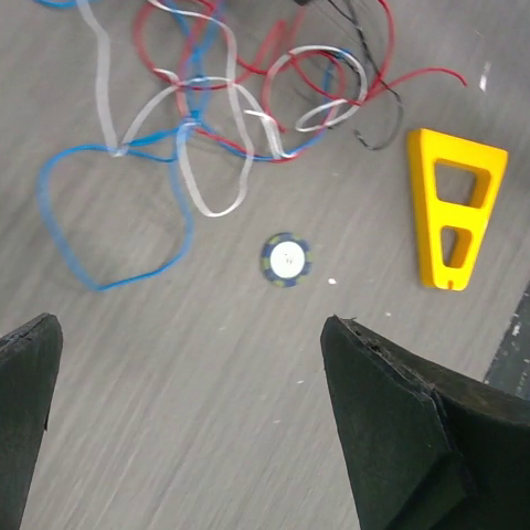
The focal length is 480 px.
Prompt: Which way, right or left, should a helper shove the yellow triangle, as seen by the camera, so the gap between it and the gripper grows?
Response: right

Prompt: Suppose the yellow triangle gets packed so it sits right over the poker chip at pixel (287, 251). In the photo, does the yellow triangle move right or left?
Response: left

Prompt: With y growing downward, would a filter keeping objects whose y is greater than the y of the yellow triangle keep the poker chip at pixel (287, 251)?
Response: yes

